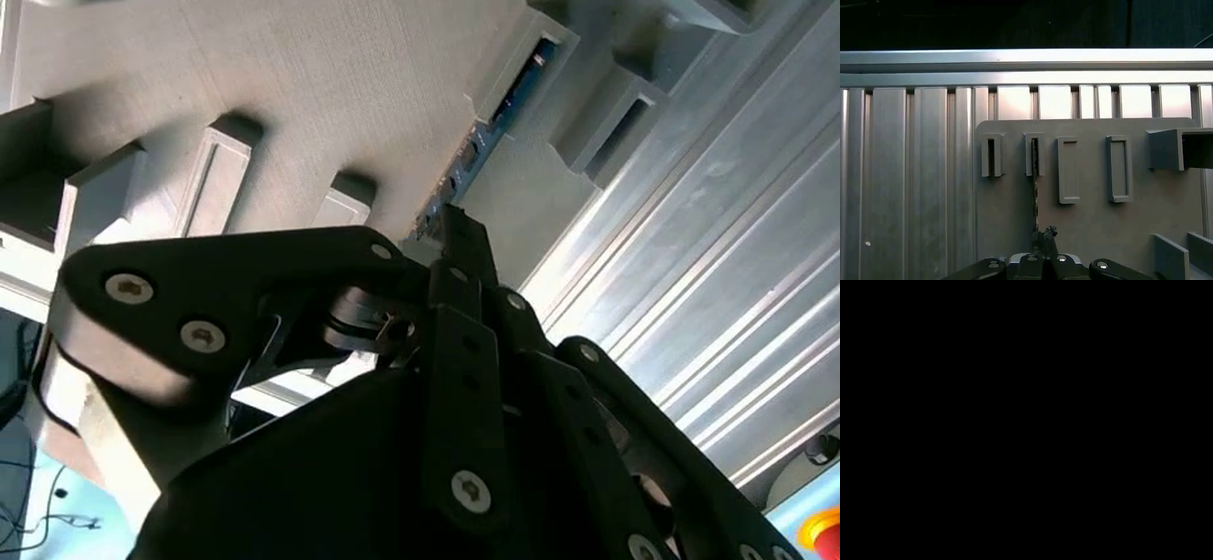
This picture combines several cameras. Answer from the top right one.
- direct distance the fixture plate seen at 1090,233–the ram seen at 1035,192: 0.064 metres
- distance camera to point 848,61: 0.214 metres
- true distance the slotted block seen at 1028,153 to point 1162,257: 0.147 metres
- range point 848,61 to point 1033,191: 0.210 metres
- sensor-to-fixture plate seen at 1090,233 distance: 0.210 metres
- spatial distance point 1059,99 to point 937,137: 0.121 metres
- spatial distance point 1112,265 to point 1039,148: 0.100 metres
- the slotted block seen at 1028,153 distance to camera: 0.190 metres
